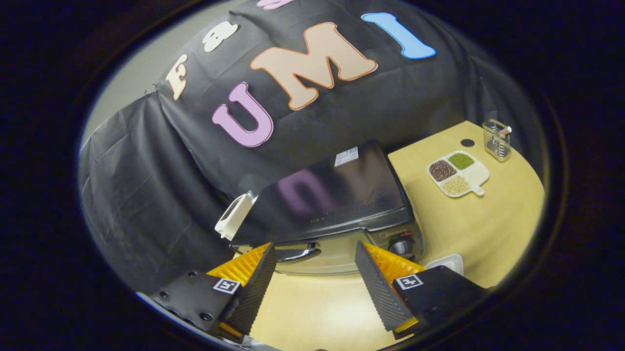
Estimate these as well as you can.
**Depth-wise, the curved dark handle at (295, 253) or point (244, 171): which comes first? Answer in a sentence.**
Between point (244, 171) and the curved dark handle at (295, 253), the nearer to the camera turns out to be the curved dark handle at (295, 253).

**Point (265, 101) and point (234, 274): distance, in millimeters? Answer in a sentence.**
The segment joining point (265, 101) and point (234, 274) has a length of 623 millimeters.

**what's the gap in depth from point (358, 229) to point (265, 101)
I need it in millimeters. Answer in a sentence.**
The depth gap between point (358, 229) and the farther point (265, 101) is 366 millimeters.

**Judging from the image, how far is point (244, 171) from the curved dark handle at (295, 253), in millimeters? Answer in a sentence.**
A string stretched from point (244, 171) to the curved dark handle at (295, 253) would measure 701 millimeters.

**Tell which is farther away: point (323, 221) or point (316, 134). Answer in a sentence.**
When point (323, 221) and point (316, 134) are compared by camera distance, the farther is point (316, 134).

